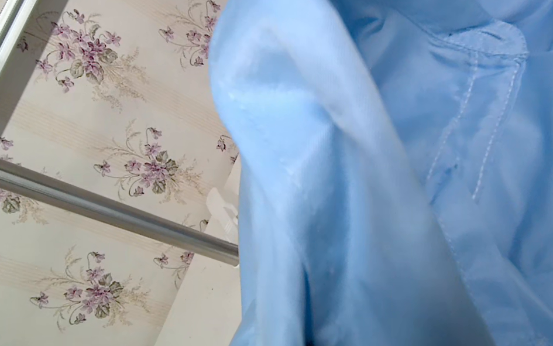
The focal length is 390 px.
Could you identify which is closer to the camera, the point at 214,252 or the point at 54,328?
the point at 214,252

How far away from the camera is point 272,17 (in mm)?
83

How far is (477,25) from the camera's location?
0.18 m

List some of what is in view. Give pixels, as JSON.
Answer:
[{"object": "blue shirt", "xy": [405, 158]}]

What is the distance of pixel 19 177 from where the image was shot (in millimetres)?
347

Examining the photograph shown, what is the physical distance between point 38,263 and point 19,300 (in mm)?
56

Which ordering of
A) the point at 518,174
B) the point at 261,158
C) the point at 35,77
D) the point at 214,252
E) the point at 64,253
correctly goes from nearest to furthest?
the point at 261,158 < the point at 518,174 < the point at 214,252 < the point at 35,77 < the point at 64,253

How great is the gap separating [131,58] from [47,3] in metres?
0.13

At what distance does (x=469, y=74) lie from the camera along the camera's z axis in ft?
0.59

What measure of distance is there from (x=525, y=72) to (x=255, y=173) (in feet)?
0.51

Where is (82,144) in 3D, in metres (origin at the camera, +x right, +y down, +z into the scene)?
(-0.304, -0.044, 0.633)

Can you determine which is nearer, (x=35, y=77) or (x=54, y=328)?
(x=35, y=77)

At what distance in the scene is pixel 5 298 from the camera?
61.8cm

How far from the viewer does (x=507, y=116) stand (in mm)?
174

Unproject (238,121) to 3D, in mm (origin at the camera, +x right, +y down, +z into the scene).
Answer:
(-8, -11, 89)

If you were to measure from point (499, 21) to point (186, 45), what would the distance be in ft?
1.89

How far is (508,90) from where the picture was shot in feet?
0.57

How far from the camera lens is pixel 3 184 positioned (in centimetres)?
34.3
